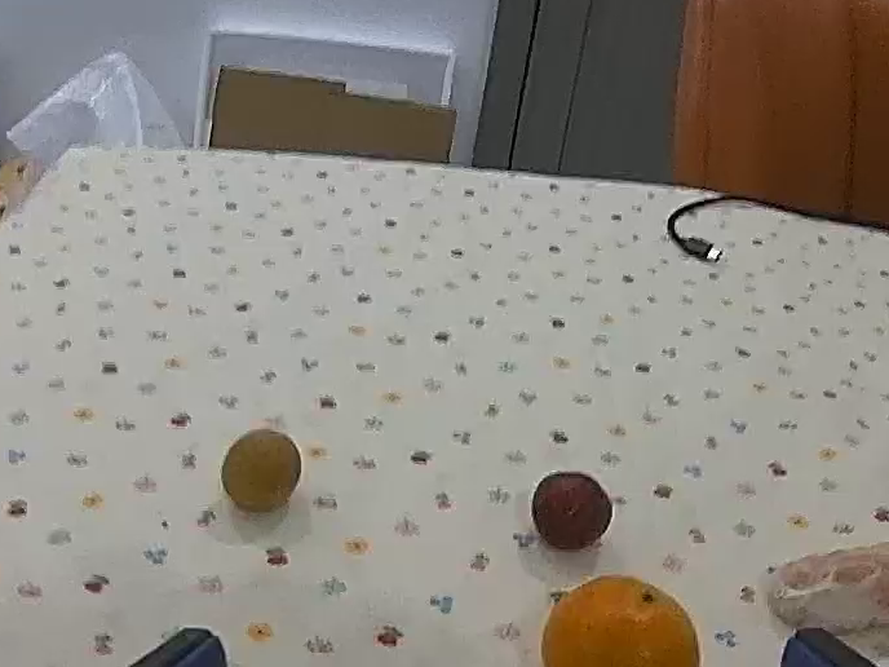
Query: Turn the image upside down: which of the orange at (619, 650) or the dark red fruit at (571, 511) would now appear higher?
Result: the orange
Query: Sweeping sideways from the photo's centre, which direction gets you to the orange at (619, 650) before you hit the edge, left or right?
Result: right
